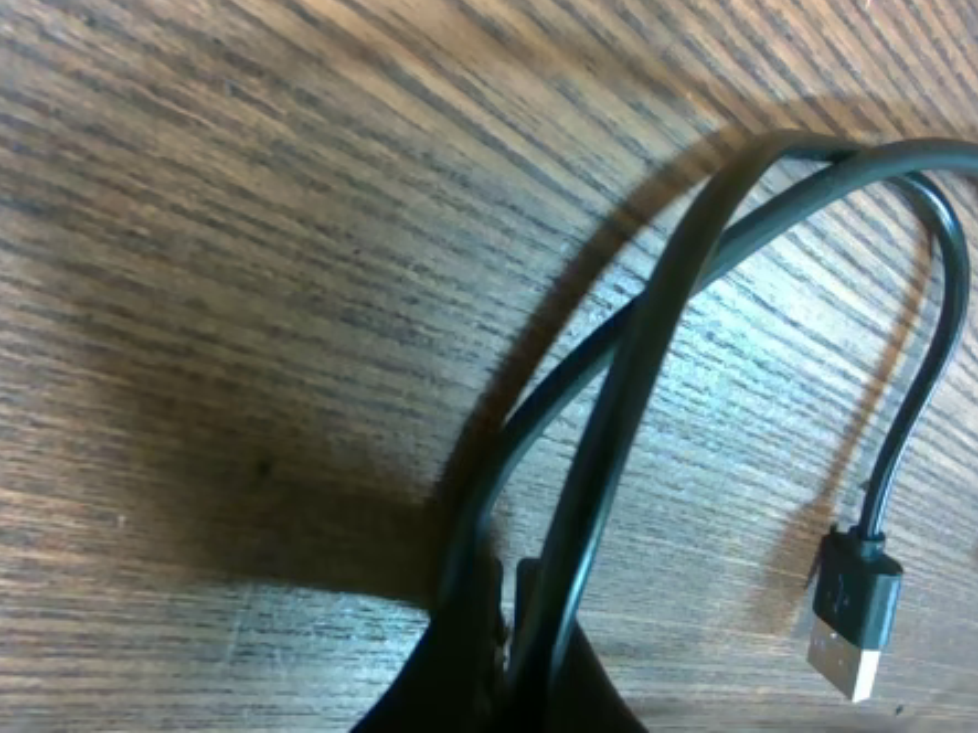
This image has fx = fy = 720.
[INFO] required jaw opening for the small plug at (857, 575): 14 mm
